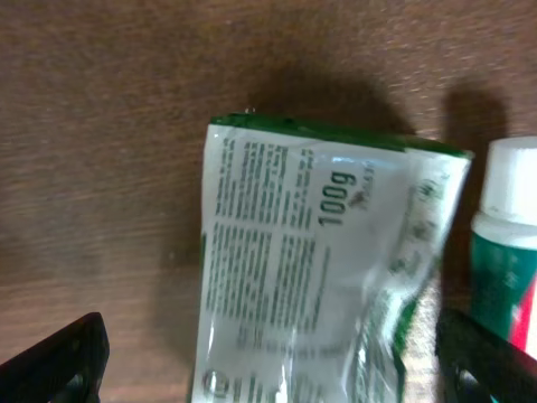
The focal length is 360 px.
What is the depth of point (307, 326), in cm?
7.7
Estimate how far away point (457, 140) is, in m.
0.098
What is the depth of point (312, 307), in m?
0.076
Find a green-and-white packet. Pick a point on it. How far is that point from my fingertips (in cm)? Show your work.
Where the fingertips would meet: at (257, 333), depth ≈ 9.5 cm
Green-and-white packet: at (330, 199), depth ≈ 7.1 cm
Ahead = object depth - fingertip depth = 7.1 - 9.5 = -2.4 cm
Right of the fingertips ≈ 1.4 cm
Down from the fingertips ≈ -3.5 cm
Distance = √(ahead² + right² + down²) = √((-2.4)² + 1.4² + (-3.5)²) = 4.5 cm
